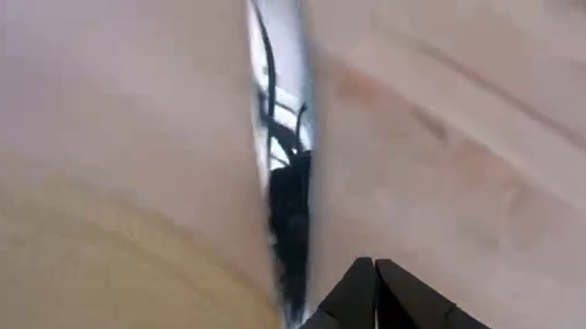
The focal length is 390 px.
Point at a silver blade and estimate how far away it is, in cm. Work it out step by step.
Location: (281, 110)
Endpoints: (259, 170), (311, 167)
Apparent size = sqrt((311 - 259)^2 + (170 - 167)^2) = 52 px
Physical size: about 1.8 cm
Depth = focal length * physical size / apparent size = 390 * 1.8 / 52 = 13.5 cm
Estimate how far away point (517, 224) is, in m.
0.137
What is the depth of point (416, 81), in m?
0.134
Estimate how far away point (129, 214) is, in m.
0.134
